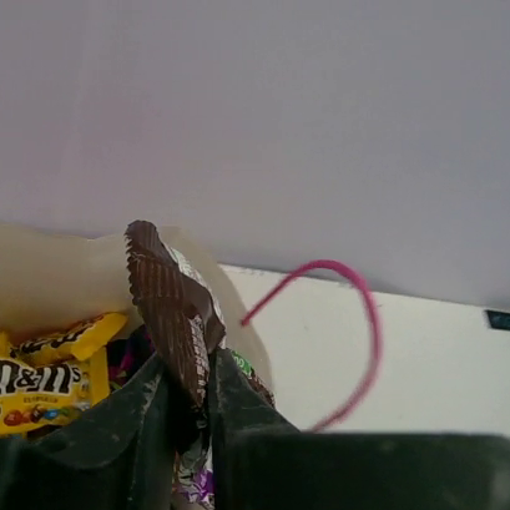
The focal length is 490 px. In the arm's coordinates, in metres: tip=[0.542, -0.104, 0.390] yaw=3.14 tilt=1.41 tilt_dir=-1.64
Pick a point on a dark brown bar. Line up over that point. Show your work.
Dark brown bar: pixel (170, 306)
Going straight down, the gripper lands at: (195, 359)
Offset right in the picture ≈ -0.017 m
Offset up in the picture ≈ 0.000 m
Picture right, in the arm's axes = (cos(yaw), sin(yaw)) = (cos(3.14), sin(3.14)) = (-1.000, 0.002)
Picture up, in the arm's axes = (-sin(yaw), cos(yaw)) = (-0.002, -1.000)
Move = offset right × picture right + offset up × picture up = -0.017 × (-1.000, 0.002) + 0.000 × (-0.002, -1.000) = (0.017, 0.000) m
Target = tip + move = (0.542, -0.104) + (0.017, 0.000) = (0.559, -0.104) m
Distance to move = √(0.017² + 0.000²) = 0.017 m
Lined up before the move (within 0.02 m)? 0.017 < 0.02, so yes
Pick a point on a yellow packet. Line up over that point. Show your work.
Yellow packet: pixel (24, 380)
Going straight down, the gripper lands at: (195, 359)
Offset right in the picture ≈ -0.049 m
Offset up in the picture ≈ 0.056 m (as if seen from straight overhead; perspective puts the point's pixel below the landing spot)
Picture right, in the arm's axes = (cos(yaw), sin(yaw)) = (cos(3.14), sin(3.14)) = (-1.000, 0.002)
Picture up, in the arm's axes = (-sin(yaw), cos(yaw)) = (-0.002, -1.000)
Move = offset right × picture right + offset up × picture up = -0.049 × (-1.000, 0.002) + 0.056 × (-0.002, -1.000) = (0.049, -0.056) m
Target = tip + move = (0.542, -0.104) + (0.049, -0.056) = (0.591, -0.160) m
Distance to move = √(0.049² + (-0.056)²) = 0.074 m
Lined up before the move (within 0.02 m)? 0.074 ≥ 0.02, so no
